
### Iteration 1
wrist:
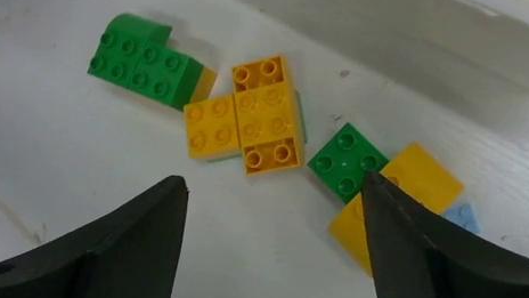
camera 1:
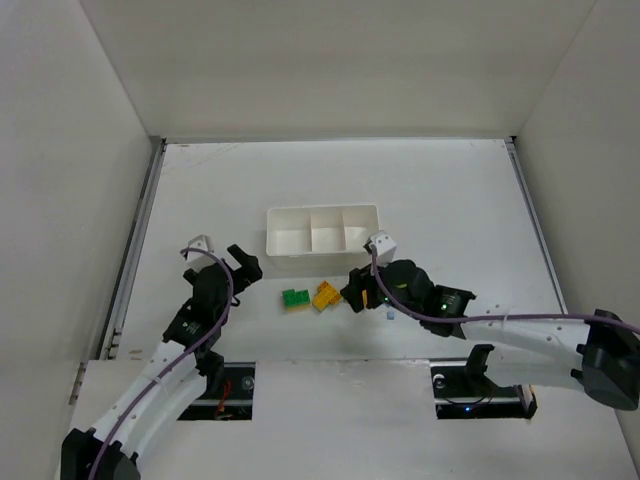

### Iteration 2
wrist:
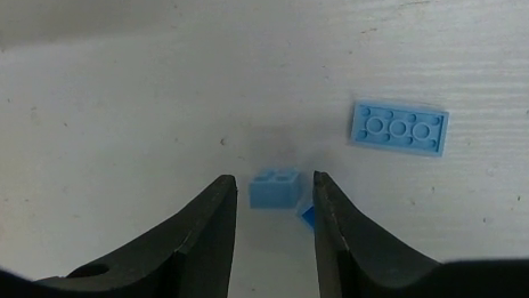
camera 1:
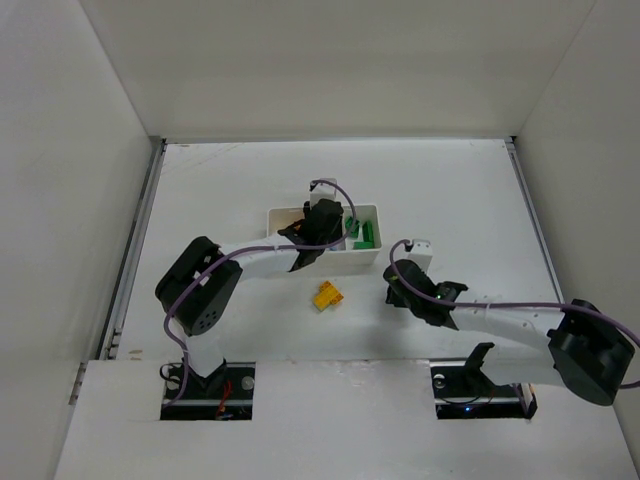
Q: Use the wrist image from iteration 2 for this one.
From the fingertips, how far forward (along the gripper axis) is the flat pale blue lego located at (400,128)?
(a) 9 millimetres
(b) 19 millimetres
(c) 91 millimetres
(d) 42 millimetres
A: (b) 19 millimetres
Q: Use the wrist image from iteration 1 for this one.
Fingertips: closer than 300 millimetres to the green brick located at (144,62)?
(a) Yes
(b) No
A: (a) Yes
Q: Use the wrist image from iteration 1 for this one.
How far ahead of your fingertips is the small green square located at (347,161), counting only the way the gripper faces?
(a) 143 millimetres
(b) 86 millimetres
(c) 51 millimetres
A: (c) 51 millimetres
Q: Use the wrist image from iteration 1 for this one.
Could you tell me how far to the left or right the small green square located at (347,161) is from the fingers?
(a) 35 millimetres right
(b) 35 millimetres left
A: (a) 35 millimetres right
